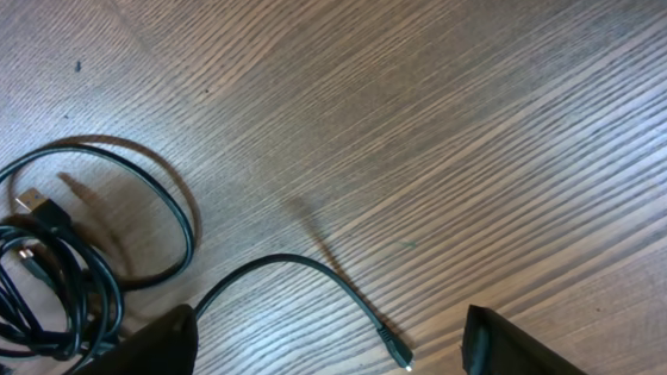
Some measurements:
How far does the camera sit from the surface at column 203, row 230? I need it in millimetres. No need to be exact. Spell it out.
Two hundred seventy-nine millimetres.

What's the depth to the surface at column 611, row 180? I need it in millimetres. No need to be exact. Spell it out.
Two hundred forty-seven millimetres.

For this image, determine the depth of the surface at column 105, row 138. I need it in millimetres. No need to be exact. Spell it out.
Two hundred fifty-four millimetres.

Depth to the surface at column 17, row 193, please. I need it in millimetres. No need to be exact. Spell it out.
Two hundred seventy-five millimetres.

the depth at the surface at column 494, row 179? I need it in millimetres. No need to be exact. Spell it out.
Two hundred fifty-one millimetres.

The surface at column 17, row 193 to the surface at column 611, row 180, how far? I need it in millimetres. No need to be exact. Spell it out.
Four hundred eight millimetres.

